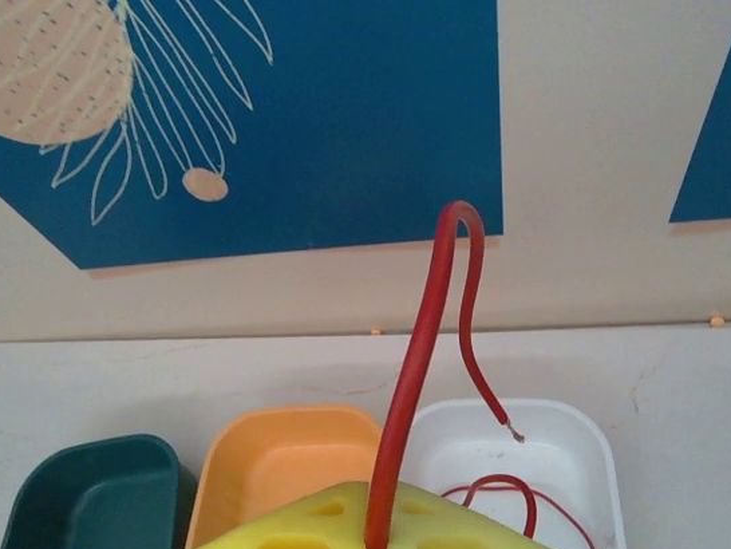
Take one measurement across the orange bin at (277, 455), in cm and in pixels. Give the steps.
Physical size ≈ 15.9 cm
Edge pixels: (199, 489), (373, 421)
Apparent size = √((373 - 199)² + (489 - 421)²) = 187 px
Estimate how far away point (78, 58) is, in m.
0.326
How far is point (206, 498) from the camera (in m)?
0.442
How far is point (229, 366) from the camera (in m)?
0.582
